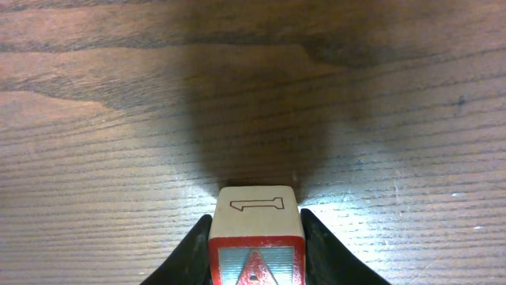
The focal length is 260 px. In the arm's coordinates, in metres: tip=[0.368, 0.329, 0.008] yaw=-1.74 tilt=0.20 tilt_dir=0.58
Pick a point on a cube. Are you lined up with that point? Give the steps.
Cube: at (257, 242)
Spot straight below the gripper: (250, 235)
Error right in the picture ≈ 0.004 m
Error up in the picture ≈ 0.009 m, after correcting for the viewing angle (in raw pixels, the point is below the landing spot)
Picture right, in the arm's axes = (cos(yaw), sin(yaw)) = (cos(-1.74), sin(-1.74)) = (-0.168, -0.986)
Picture up, in the arm's axes = (-sin(yaw), cos(yaw)) = (0.986, -0.168)
Move = error right × picture right + error up × picture up = 0.004 × (-0.168, -0.986) + 0.009 × (0.986, -0.168) = (0.008, -0.005) m
Target = tip + move = (0.368, 0.329) + (0.008, -0.005) = (0.376, 0.324) m
Length of the move = √(0.008² + (-0.005)²) = 0.009 m
Lined up (within 0.02 m)? 0.009 < 0.02, so yes
